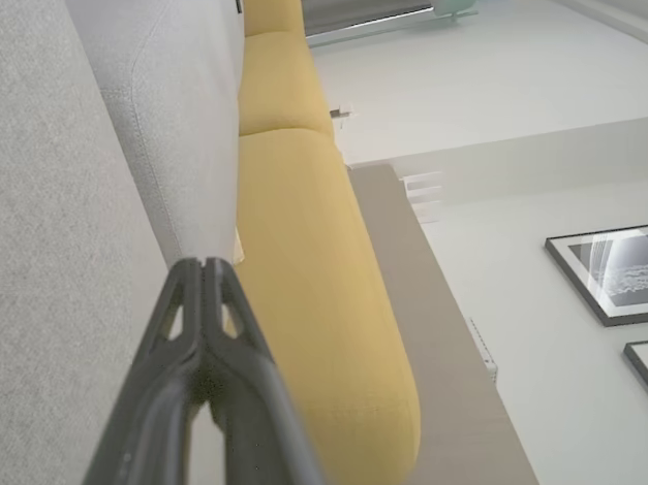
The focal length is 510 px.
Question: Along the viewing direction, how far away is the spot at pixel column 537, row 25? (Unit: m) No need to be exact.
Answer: 3.2 metres

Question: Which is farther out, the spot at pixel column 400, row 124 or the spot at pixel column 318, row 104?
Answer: the spot at pixel column 400, row 124

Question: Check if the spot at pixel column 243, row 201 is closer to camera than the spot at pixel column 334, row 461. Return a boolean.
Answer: false

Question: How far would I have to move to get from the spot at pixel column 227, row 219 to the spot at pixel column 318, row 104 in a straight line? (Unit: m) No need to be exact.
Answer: 1.1 metres

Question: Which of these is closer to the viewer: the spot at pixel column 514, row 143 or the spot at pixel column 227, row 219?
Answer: the spot at pixel column 227, row 219

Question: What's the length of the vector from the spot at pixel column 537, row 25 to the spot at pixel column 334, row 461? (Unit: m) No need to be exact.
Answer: 3.0 metres

